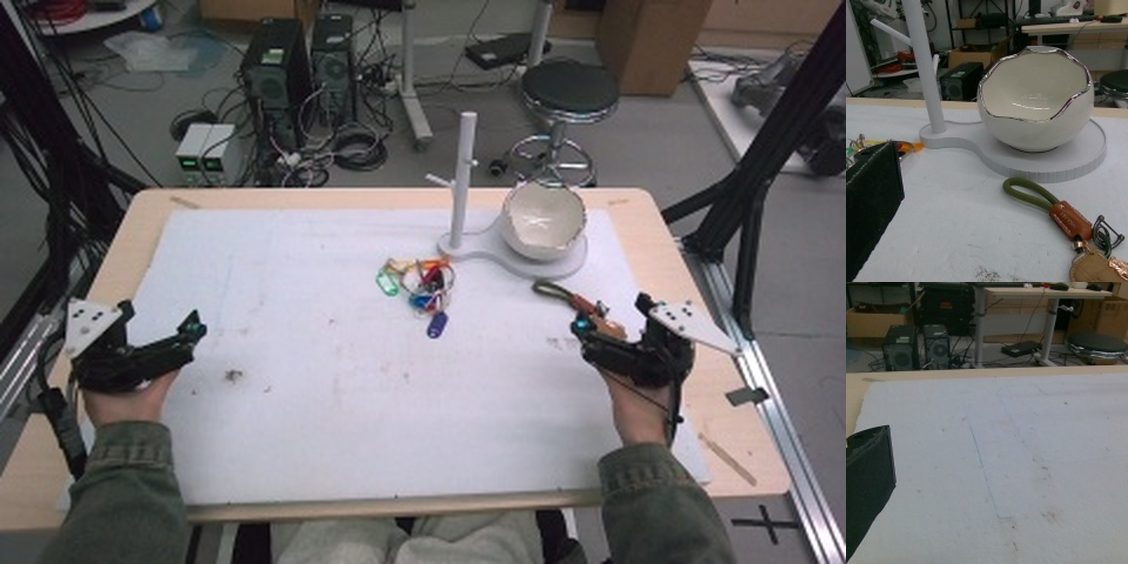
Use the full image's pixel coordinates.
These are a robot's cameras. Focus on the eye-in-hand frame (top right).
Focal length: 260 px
please estimate depth for the olive strap keychain at (1039, 199)
(Unit: cm) -> 24.4
Estimate the white egg-shaped bowl at (1039, 100)'s real width, not how big it looks in the image. (Unit: cm) -> 12.8
Could you work out the distance between the olive strap keychain at (1039, 199) and the white egg-shaped bowl at (1039, 100) (cm)? -> 15.5
